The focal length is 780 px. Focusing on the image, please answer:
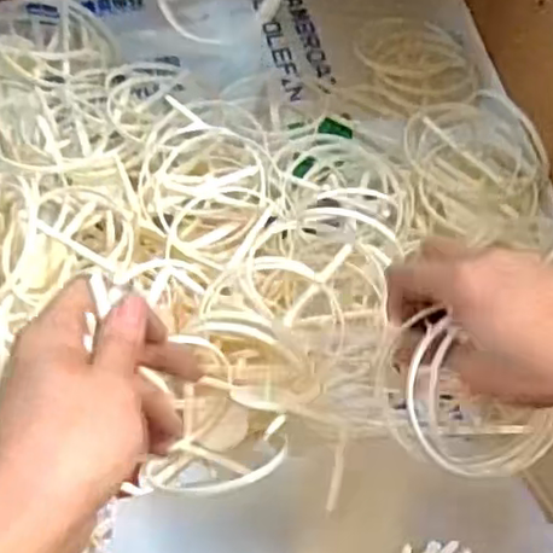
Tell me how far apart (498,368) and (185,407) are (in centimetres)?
22.6

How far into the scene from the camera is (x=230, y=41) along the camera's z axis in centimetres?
68.5

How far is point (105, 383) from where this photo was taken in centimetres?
29.5

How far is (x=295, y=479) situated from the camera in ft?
1.614

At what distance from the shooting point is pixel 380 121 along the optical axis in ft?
2.121

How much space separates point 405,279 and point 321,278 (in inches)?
4.11

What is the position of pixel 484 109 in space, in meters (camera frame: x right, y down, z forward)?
(0.172, -0.137, 0.635)

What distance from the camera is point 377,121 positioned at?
647 mm

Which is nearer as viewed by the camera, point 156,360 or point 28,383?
point 28,383

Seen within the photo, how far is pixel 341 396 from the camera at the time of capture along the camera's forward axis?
0.509 meters

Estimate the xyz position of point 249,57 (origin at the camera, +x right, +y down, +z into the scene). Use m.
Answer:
(-0.022, -0.187, 0.679)

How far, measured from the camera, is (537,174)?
566 millimetres

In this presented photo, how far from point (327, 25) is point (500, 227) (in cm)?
26.4

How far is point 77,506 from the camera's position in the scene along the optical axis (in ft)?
0.901

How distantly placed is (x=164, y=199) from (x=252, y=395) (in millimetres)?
169

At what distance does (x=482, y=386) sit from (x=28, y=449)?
20.5 centimetres

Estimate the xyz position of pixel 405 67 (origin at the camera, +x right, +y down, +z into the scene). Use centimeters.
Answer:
(11.0, -17.6, 65.9)

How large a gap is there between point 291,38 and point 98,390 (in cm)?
47.9

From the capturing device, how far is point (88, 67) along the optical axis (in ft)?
2.184
